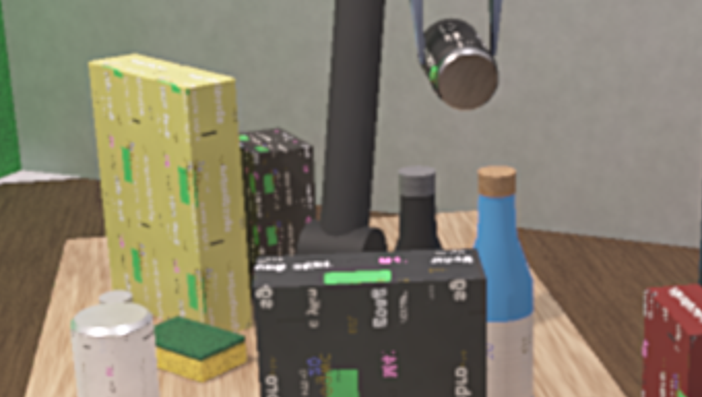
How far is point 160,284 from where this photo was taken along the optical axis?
1.39 m

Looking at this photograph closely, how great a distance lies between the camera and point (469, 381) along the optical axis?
2.998 feet

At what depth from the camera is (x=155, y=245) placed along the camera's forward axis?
1.38 metres

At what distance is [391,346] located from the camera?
905mm

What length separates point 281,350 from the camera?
90.5 cm

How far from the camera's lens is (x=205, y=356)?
124.1 cm

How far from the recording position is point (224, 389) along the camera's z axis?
4.037ft

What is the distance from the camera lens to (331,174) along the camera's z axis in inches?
47.58

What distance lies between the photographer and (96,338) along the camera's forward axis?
1.06m
